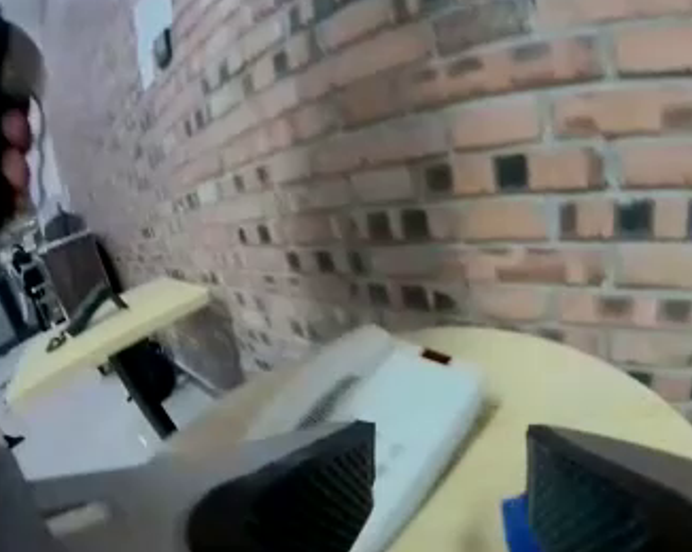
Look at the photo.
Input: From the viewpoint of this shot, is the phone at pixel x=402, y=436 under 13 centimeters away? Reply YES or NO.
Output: NO
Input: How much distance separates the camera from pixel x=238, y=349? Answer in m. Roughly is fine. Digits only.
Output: 1.12
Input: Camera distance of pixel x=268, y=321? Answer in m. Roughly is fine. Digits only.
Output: 0.88
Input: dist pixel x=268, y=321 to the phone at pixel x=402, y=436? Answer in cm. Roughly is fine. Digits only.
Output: 68
